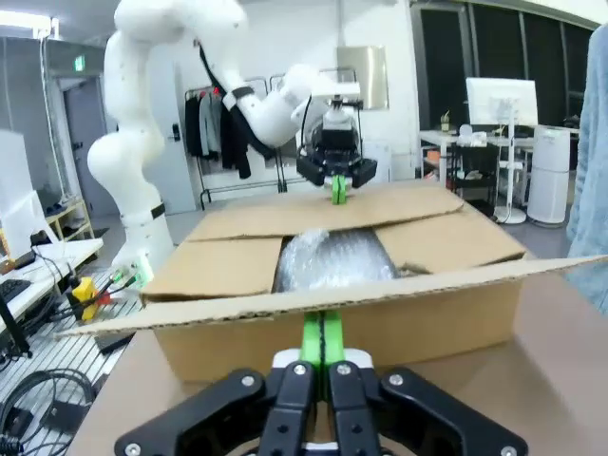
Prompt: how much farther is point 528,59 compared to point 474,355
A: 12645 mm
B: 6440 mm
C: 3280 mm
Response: C

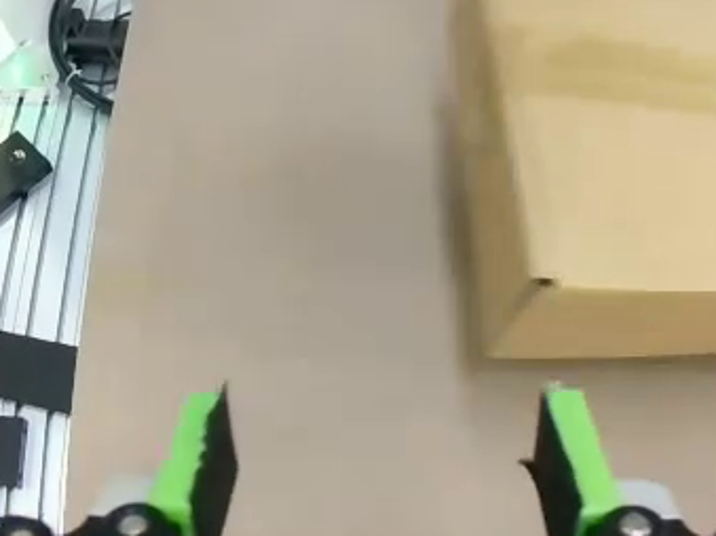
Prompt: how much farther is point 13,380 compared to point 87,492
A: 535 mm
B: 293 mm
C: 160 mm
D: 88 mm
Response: C

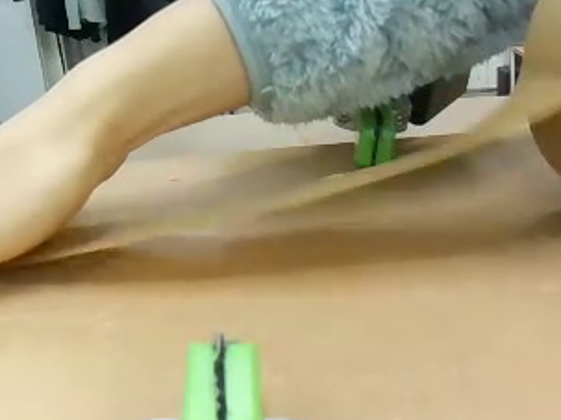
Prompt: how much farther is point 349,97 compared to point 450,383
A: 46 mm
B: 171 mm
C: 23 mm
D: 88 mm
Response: D

